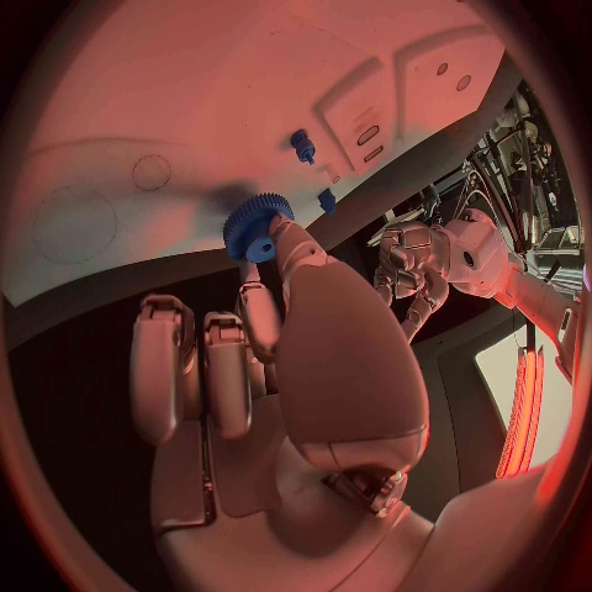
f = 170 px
The spot at pixel (172,194) vs the spot at pixel (181,152): is the first one nearer the camera? Yes or no? -> no
The spot at pixel (426,365) vs the spot at pixel (249,189): is the first one nearer the camera? Yes or no? -> no
The spot at pixel (422,207) vs the spot at pixel (418,138): is the first one nearer the camera? Yes or no? -> no
